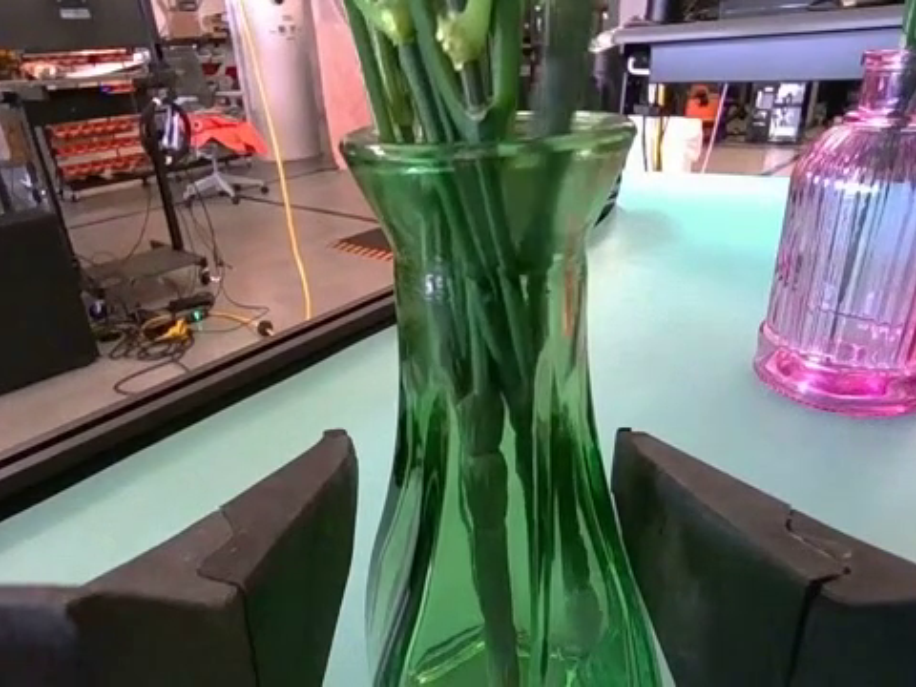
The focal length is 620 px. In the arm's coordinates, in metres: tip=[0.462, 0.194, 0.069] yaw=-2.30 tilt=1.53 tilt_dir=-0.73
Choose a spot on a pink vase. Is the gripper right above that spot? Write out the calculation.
Pink vase: at (892, 178)
Spot straight below the gripper: below the image
Error right in the image ≈ 0.149 m
Error up in the image ≈ 0.121 m
Image right, in the arm's axes = (cos(yaw), sin(yaw)) = (cos(-2.30), sin(-2.30)) = (-0.666, -0.746)
Image up, in the arm's axes = (-sin(yaw), cos(yaw)) = (0.746, -0.666)
Move = error right · image right + error up · image up = 0.149 · (-0.666, -0.746) + 0.121 · (0.746, -0.666) = (-0.009, -0.192) m
New position = tip + move = (0.462, 0.194) + (-0.009, -0.192) = (0.453, 0.002) m
Distance to move = √((-0.009)² + (-0.192)²) = 0.192 m
Lined up (within 0.02 m)? 0.192 ≥ 0.02, so no
